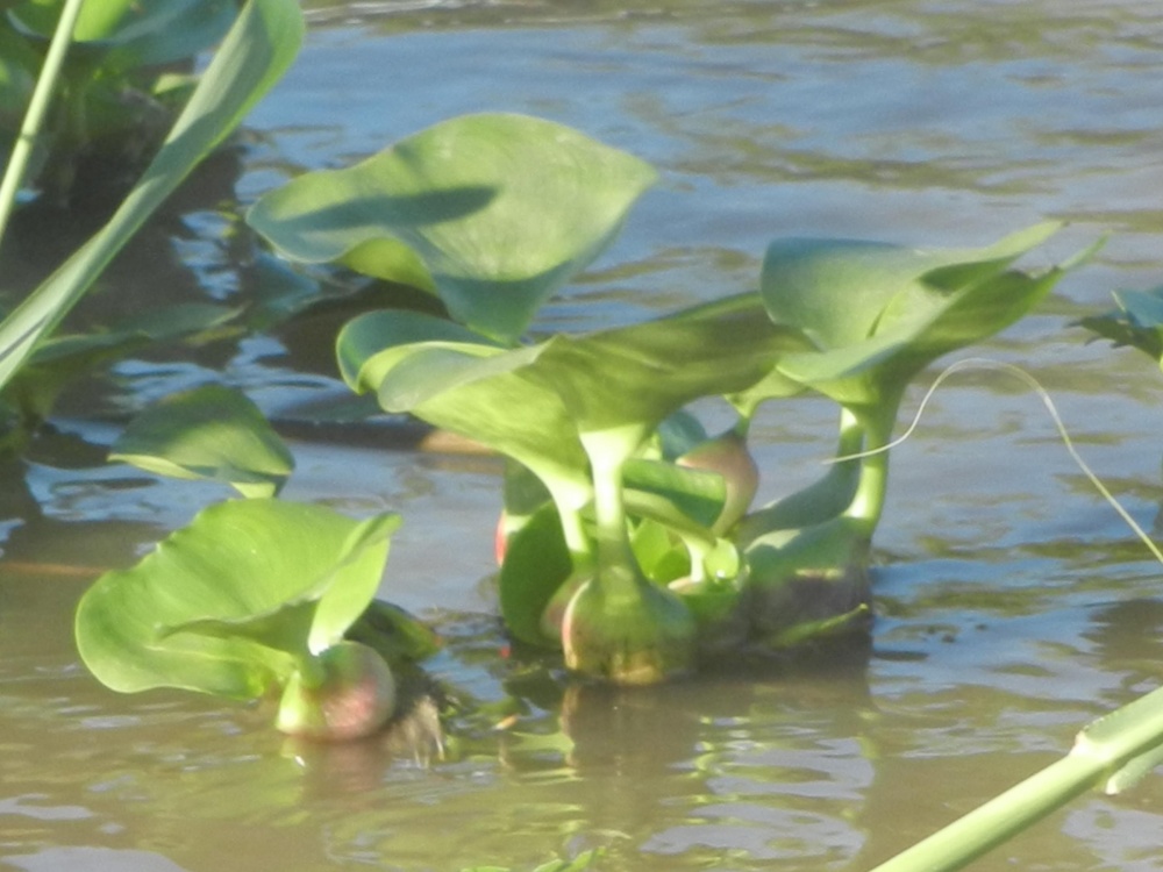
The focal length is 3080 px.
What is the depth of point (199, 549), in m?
0.725
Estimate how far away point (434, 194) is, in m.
0.820
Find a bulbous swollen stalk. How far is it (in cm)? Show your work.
Pixel: (620, 591)
Edges: (601, 433), (636, 684)
Apparent size = √((636 − 601)² + (684 − 433)²) = 253 px
True size ≈ 6.3 cm
Depth = focal length × true size / apparent size = 3080 × 6.3 / 253 = 76.7 cm
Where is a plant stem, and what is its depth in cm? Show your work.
Pixel: (871, 469)
Edges: (868, 534), (875, 409)
Apparent size = √((875 − 868)² + (534 − 409)²) = 125 px
True size ≈ 3.2 cm
Depth = focal length × true size / apparent size = 3080 × 3.2 / 125 = 78.8 cm
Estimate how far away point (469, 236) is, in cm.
81.3
